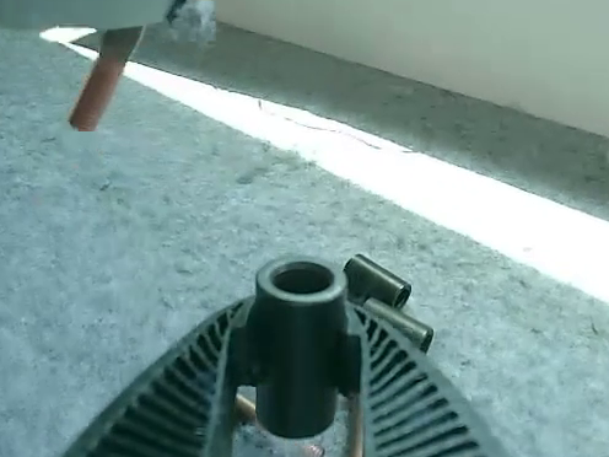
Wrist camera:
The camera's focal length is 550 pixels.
the surface at [84, 188] / the carpet @ [69, 272] distance:
0.085 m.
the surface at [523, 306] camera range:
0.290 m.
lens-to-carpet @ [69, 272] distance:
0.315 m.
the surface at [359, 281] range from camera:
0.291 m.
